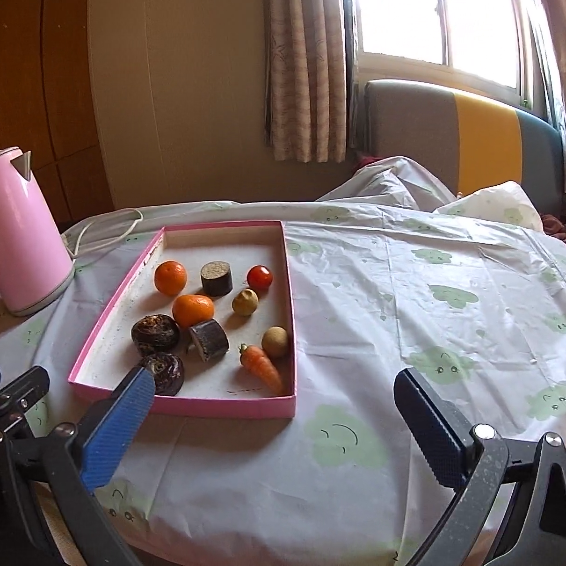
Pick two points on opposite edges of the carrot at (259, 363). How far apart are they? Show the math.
Physical size ≈ 4.5 cm
Edge pixels: (240, 347), (282, 382)
Size in pixels = √((282 − 240)² + (382 − 347)²) = 55 px
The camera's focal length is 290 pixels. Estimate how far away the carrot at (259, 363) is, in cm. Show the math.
Distance from the camera = focal length × physical size / size in pixels = 290 × 4.5 / 55 = 23.7 cm
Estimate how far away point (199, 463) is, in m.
0.169
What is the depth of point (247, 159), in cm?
130.9
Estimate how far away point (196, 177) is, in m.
1.407
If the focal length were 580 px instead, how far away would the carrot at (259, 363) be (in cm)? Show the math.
Distance from the camera = focal length × physical size / size in pixels = 580 × 4.5 / 55 = 47.5 cm
